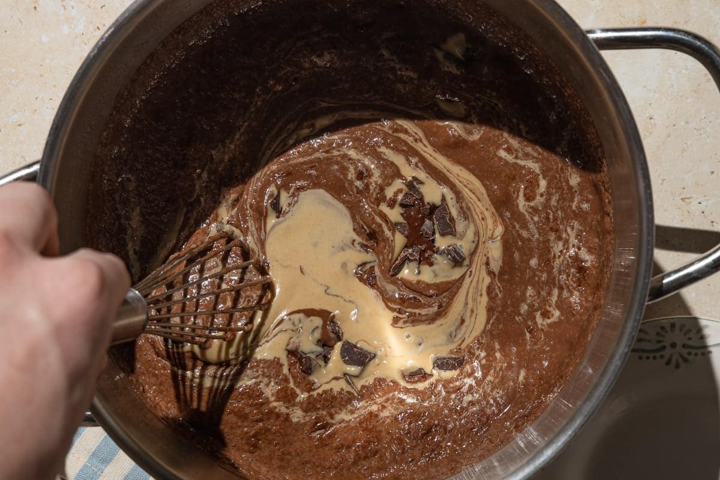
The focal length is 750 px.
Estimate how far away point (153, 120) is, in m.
0.32
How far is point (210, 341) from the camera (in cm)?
34.2
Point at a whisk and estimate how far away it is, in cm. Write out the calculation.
Pixel: (194, 292)
Opposite edges: (114, 327), (263, 269)
Apparent span = √((263 − 114)² + (327 − 269)²) = 160 px
True span ≈ 7.2 cm
Distance from the camera = focal length × true span / apparent span = 750 × 7.2 / 160 = 33.8 cm
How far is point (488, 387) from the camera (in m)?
0.33
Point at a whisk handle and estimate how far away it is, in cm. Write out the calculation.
Pixel: (129, 318)
Opposite edges: (121, 342), (138, 293)
Apparent span = √((138 − 121)² + (342 − 293)²) = 52 px
True span ≈ 1.8 cm
Distance from the camera = focal length × true span / apparent span = 750 × 1.8 / 52 = 26.0 cm
